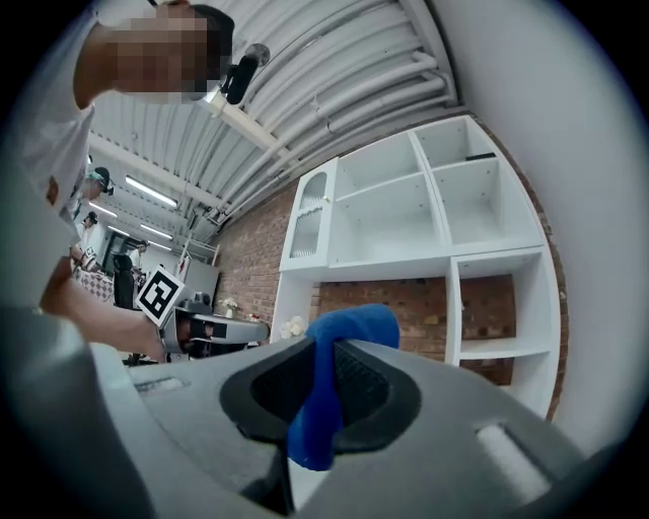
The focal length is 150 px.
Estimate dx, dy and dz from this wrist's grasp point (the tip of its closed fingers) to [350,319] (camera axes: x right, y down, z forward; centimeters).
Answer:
(2.6, -0.6, 0.4)

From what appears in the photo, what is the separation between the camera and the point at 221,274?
7.584 ft

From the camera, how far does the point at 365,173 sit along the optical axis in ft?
2.814

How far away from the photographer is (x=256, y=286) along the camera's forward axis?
151.0 cm

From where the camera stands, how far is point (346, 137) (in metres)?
1.201

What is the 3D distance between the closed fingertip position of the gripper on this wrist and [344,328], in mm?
21

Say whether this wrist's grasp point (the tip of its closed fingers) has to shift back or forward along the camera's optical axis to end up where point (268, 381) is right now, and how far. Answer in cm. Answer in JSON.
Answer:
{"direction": "back", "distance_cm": 5.1}

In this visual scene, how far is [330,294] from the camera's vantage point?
92.9 centimetres

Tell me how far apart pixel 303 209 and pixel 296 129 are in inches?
39.19

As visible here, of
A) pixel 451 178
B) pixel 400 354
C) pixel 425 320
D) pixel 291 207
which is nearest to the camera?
pixel 400 354

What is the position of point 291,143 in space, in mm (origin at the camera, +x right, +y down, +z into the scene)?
(-363, -1240, 1409)

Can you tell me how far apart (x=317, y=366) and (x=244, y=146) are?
253.9cm

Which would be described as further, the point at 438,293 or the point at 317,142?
the point at 317,142

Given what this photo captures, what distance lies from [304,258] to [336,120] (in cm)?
133.5

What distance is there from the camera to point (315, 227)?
0.712 meters

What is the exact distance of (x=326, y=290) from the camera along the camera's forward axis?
956 millimetres

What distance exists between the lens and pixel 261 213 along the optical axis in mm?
2091

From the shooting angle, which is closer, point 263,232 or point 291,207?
point 291,207

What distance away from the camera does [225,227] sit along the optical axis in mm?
3193

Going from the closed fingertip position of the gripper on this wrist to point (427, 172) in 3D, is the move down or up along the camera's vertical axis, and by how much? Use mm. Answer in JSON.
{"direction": "up", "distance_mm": 366}

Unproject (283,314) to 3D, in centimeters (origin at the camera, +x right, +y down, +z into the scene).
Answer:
(-20.9, 28.4, 72.7)

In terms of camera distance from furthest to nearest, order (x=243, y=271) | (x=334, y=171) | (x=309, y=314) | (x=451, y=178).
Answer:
(x=243, y=271) > (x=309, y=314) > (x=334, y=171) > (x=451, y=178)

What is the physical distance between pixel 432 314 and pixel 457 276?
0.334 m

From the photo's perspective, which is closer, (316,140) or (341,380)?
(341,380)

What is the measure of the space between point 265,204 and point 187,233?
148.69 inches

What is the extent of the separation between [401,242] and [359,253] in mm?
220

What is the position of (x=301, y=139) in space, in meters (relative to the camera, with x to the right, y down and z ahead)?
(-0.245, -1.241, 1.356)
